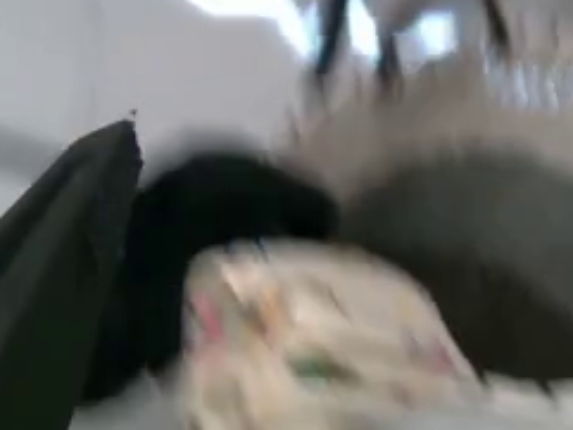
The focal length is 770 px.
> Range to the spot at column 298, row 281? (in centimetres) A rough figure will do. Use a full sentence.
The spot at column 298, row 281 sits 35 cm from the camera.
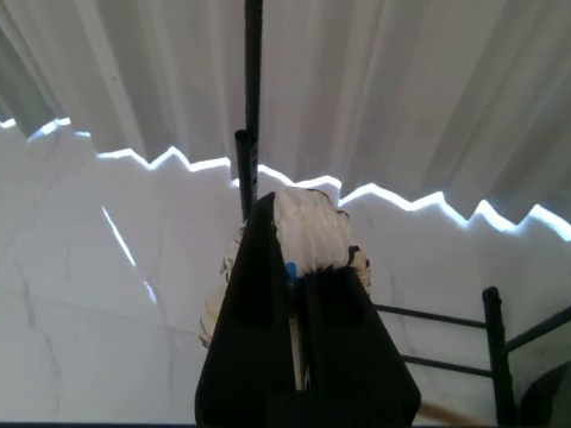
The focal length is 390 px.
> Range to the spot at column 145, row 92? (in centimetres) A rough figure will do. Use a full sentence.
The spot at column 145, row 92 sits 126 cm from the camera.
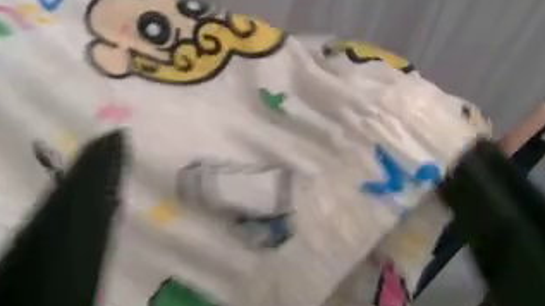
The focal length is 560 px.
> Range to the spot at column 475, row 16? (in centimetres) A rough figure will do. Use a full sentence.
The spot at column 475, row 16 sits 129 cm from the camera.
